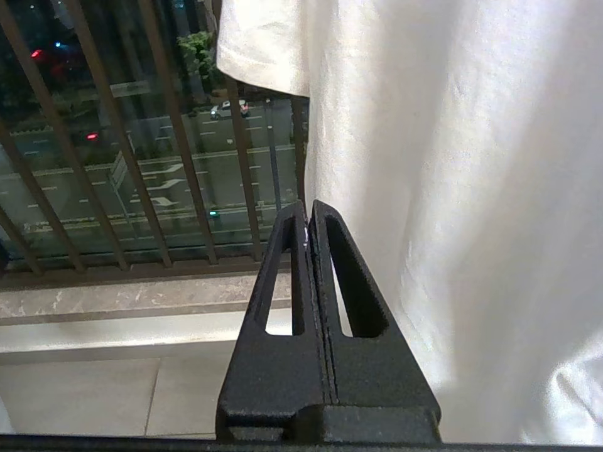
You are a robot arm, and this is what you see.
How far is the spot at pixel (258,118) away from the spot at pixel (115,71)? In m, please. 0.312 metres
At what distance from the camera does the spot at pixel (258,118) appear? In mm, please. 917 millimetres
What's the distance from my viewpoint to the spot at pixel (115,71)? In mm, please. 814 millimetres
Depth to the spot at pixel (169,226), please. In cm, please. 114.1 centimetres
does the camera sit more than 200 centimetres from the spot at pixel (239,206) no
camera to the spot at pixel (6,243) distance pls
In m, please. 1.186 metres
